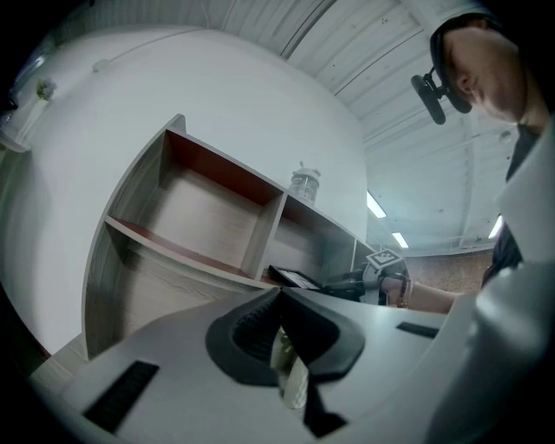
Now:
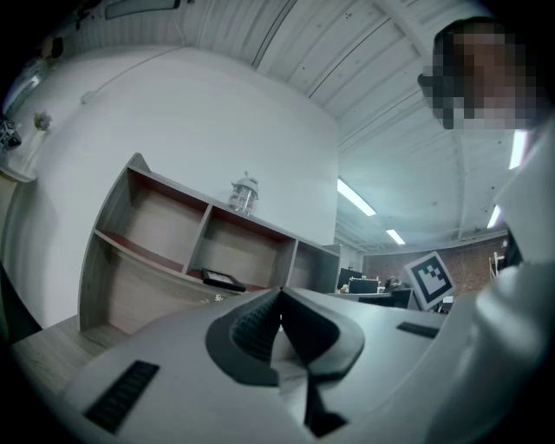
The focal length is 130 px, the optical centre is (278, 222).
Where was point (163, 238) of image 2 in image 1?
[203, 232]
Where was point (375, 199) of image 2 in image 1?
[385, 201]
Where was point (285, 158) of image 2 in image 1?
[326, 152]
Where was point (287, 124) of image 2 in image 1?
[323, 118]
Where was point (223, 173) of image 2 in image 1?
[272, 158]
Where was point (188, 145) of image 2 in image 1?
[231, 122]
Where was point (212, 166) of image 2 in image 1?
[260, 150]
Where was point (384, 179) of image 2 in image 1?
[397, 183]
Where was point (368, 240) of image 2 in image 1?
[371, 242]
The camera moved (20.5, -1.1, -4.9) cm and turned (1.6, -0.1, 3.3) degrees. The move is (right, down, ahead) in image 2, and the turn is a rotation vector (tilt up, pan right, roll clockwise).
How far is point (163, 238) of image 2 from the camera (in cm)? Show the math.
Same point in image 1: (203, 232)
Lens distortion: too large to triangulate
Estimated depth ≈ 36.9 cm
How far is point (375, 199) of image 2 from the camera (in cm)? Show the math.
Same point in image 1: (385, 201)
Lens distortion: too large to triangulate
Estimated depth ≈ 236.3 cm
